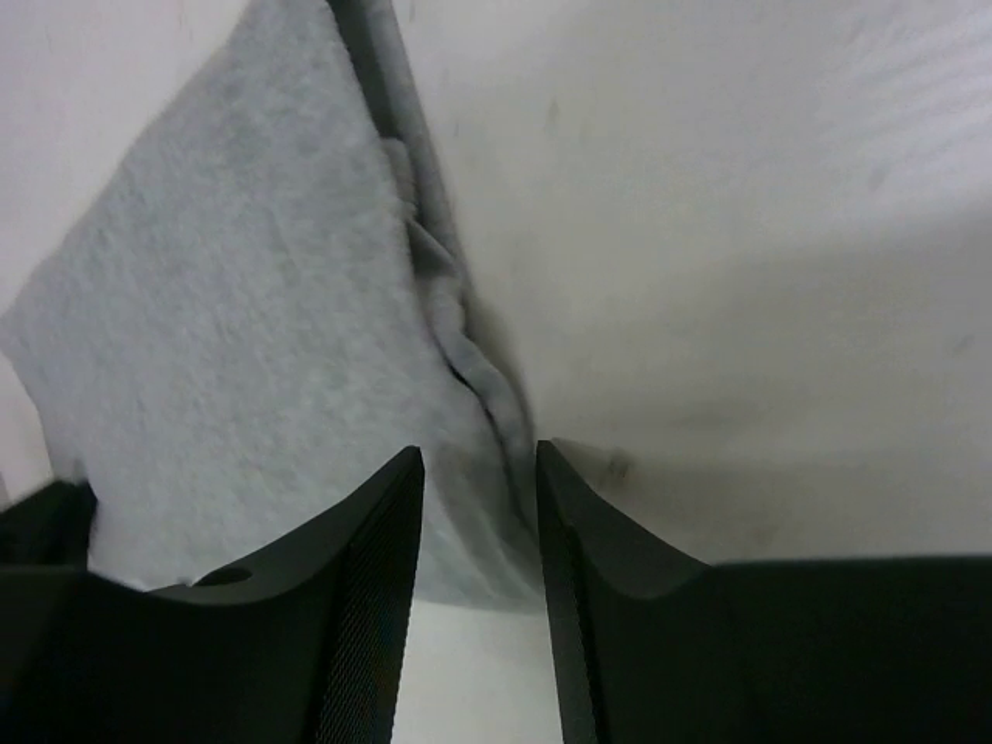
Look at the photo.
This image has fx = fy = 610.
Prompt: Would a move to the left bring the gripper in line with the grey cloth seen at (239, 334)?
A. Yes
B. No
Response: A.

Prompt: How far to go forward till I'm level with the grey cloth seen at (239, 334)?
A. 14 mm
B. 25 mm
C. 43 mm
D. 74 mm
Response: D.

